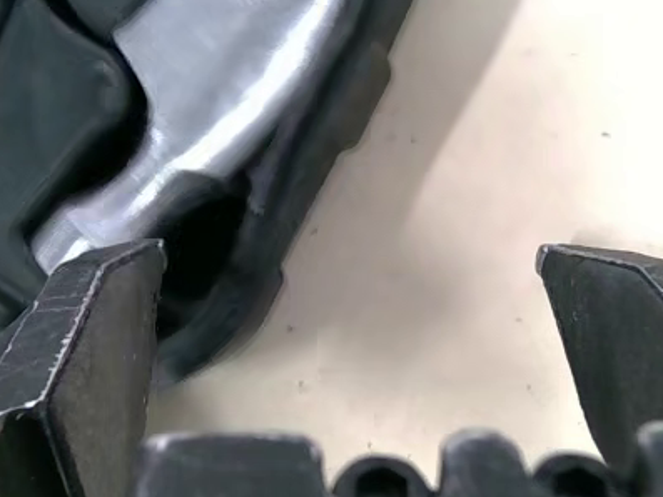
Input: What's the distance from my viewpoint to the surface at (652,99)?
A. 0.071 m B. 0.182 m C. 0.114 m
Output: C
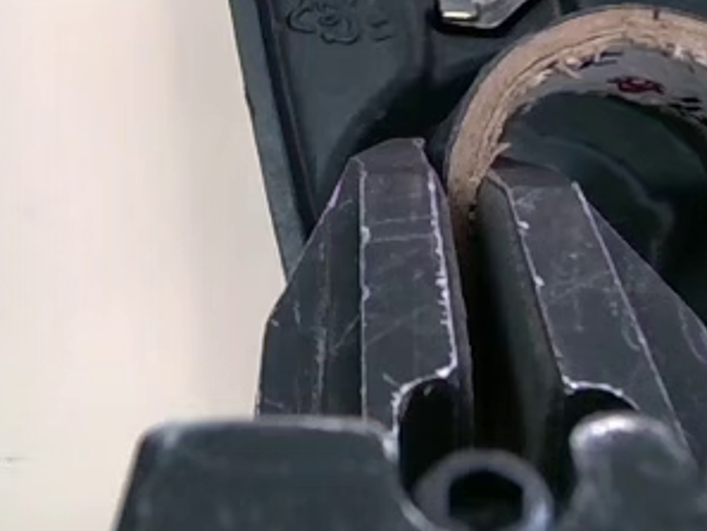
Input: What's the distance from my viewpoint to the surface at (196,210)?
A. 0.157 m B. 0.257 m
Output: A
